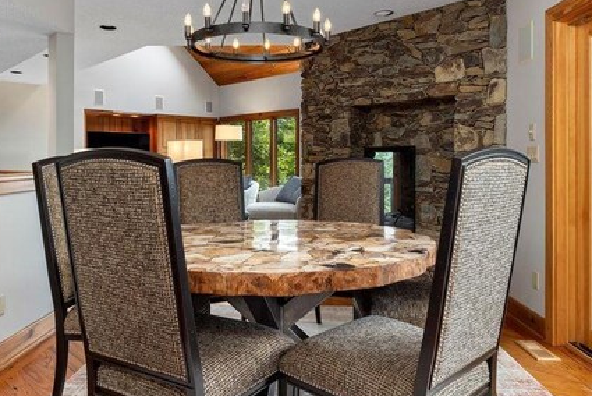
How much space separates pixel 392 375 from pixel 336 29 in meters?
3.95

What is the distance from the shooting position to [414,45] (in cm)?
420

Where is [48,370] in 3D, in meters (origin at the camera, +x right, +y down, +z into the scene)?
(-1.27, 0.88, 2.56)

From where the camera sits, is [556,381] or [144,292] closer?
[144,292]

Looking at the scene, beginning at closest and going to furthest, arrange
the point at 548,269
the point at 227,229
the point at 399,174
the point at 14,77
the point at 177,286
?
the point at 177,286, the point at 227,229, the point at 548,269, the point at 399,174, the point at 14,77

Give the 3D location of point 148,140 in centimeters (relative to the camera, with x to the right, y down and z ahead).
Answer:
(-267, -105, 882)

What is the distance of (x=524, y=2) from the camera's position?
3251 mm

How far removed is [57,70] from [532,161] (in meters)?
3.19

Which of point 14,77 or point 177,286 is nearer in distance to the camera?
point 177,286

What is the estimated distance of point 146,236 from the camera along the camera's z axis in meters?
1.22

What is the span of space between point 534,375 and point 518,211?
142 centimetres

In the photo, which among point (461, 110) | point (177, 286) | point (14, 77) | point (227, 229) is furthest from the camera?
point (14, 77)

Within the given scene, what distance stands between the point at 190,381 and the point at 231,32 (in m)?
1.39

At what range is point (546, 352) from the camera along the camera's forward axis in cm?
284

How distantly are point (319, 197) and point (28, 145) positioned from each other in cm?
621

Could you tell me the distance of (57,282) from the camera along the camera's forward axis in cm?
196

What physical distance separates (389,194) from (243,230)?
3151 millimetres

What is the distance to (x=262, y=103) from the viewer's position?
8.68 meters

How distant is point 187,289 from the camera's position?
4.11ft

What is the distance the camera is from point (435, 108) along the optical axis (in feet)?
14.5

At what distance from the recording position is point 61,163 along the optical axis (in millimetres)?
1350

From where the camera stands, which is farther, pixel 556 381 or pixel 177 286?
pixel 556 381

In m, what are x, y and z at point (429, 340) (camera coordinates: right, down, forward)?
(0.33, 0.35, 1.27)
